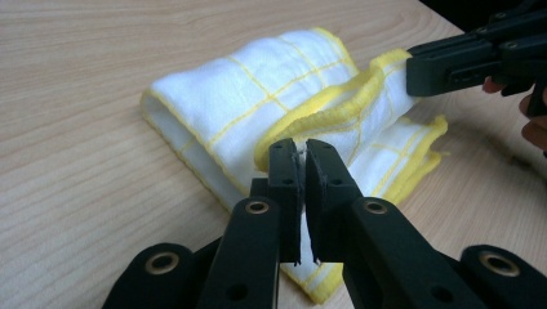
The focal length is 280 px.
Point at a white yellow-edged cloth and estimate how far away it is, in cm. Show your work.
Location: (288, 89)
Endpoints: (152, 123), (403, 114)
Size in the image = sqrt((403 - 152)^2 + (123 - 114)^2) = 251 px
Actual size ≈ 13.8 cm
Distance = focal length * actual size / size in the image = 280 * 13.8 / 251 = 15.4 cm
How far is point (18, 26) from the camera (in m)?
0.157
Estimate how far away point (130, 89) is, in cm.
15.4
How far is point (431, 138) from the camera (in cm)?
17.1
